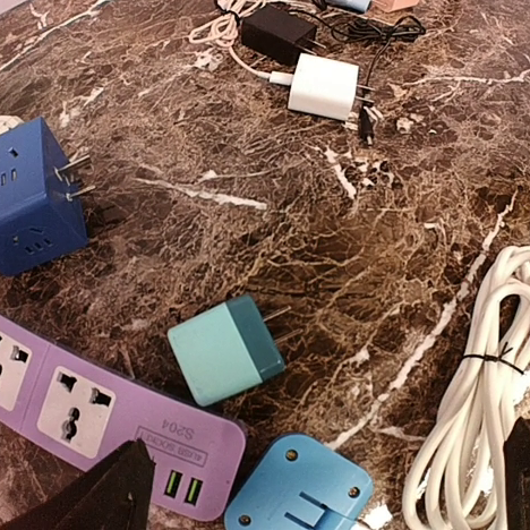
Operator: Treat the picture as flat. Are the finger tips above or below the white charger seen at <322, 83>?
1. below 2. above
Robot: 1
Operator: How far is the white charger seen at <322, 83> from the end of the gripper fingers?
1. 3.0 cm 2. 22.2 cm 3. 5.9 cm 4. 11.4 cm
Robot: 2
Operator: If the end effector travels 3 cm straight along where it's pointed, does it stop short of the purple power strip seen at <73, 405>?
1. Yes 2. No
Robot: 1
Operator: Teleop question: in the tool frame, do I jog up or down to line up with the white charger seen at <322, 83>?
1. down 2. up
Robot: 2
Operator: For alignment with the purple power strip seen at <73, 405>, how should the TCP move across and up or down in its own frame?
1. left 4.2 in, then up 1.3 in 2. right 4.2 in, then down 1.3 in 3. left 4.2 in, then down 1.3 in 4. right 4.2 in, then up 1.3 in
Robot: 3
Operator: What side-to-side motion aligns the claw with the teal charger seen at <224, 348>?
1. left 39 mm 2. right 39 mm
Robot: 1
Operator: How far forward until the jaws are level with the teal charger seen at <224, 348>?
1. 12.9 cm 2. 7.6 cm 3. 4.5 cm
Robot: 2
